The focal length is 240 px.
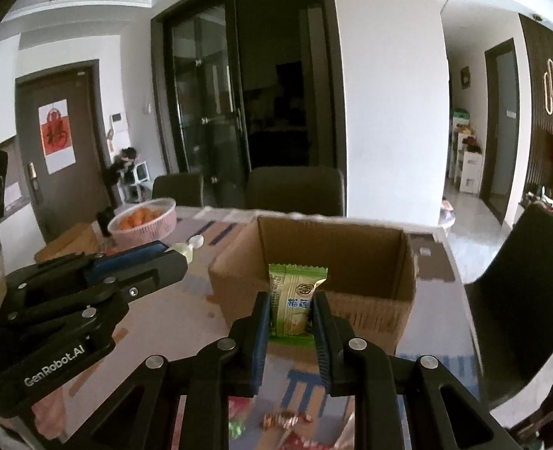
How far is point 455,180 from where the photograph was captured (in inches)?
114.06

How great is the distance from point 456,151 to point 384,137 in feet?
9.201

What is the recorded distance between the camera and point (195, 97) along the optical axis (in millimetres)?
1702

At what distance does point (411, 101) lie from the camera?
3.382 ft

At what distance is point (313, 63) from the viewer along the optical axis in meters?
1.310

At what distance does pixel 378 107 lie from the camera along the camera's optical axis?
1131mm

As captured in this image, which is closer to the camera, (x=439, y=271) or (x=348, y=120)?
(x=439, y=271)

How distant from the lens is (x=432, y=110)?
999 millimetres

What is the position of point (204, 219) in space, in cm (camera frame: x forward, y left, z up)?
(80.3, 24.8, 2.1)

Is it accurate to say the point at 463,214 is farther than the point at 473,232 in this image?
Yes

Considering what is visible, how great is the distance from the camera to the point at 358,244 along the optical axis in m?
0.338

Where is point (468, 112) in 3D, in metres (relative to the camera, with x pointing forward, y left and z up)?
(2.601, -3.015, 1.841)

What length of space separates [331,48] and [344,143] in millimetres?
586

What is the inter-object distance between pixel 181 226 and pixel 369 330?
70.5cm

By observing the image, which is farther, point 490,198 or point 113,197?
point 490,198

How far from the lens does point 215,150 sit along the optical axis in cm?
186.8

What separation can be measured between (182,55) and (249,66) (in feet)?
2.198

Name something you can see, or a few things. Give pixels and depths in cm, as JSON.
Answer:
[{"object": "green snack packet", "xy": [293, 301], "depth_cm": 11.1}, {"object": "open cardboard box", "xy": [365, 267], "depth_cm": 35.0}]
